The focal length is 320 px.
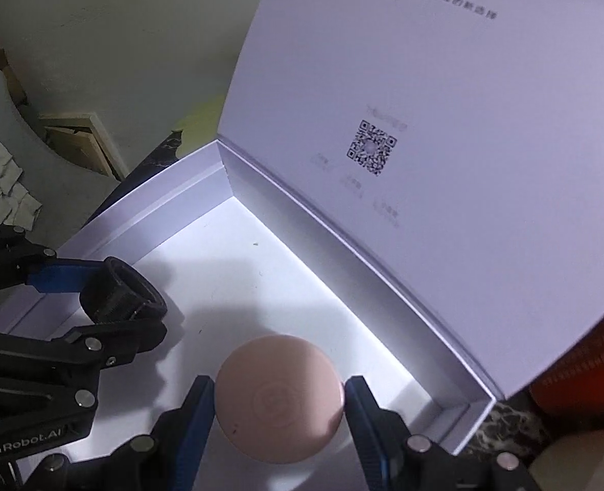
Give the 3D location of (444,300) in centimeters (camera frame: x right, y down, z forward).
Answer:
(5.8, 2.0, 11.6)

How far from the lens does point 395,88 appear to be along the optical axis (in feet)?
0.373

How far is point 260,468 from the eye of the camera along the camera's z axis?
5.39 inches

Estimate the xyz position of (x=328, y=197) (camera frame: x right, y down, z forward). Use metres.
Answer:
(0.013, -0.024, 0.151)

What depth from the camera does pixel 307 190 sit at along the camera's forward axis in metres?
0.160

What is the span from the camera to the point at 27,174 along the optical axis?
56.3 cm

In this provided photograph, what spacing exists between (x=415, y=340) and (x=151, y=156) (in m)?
0.307

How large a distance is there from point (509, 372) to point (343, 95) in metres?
0.136

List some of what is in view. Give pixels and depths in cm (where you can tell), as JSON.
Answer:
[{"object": "round pink pod", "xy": [278, 399], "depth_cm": 10.1}, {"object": "open white box", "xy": [450, 422], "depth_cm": 11.8}, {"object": "black woven band roll", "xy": [123, 297]}]

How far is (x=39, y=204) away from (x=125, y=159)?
26.1cm

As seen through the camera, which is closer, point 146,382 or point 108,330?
point 108,330

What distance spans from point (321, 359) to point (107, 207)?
26.7cm

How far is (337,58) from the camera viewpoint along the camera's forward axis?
130 mm

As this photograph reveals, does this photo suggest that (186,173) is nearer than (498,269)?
No

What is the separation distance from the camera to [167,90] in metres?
0.449

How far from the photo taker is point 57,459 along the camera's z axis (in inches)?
1.97

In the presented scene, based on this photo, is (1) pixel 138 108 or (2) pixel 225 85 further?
(1) pixel 138 108

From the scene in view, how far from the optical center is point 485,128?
92 millimetres
